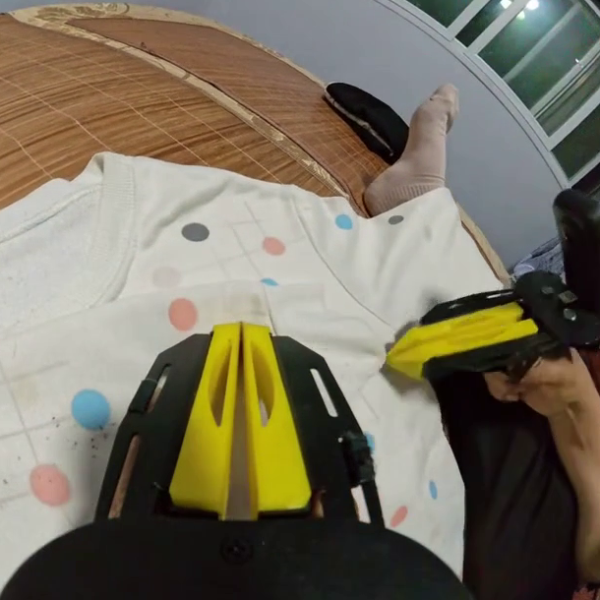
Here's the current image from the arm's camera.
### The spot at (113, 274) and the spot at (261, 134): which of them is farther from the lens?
The spot at (261, 134).

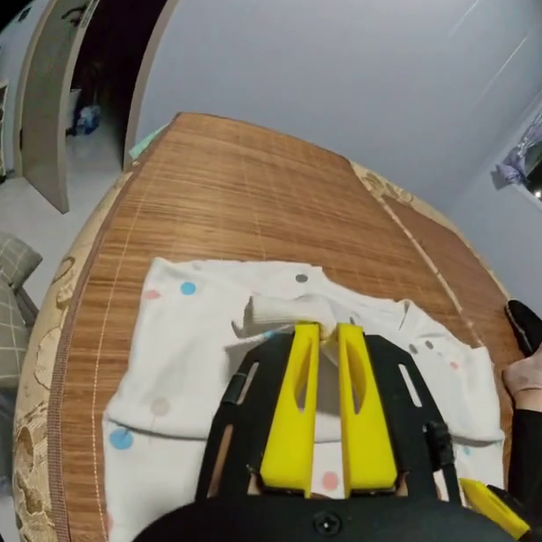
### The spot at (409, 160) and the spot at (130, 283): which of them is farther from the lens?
The spot at (409, 160).

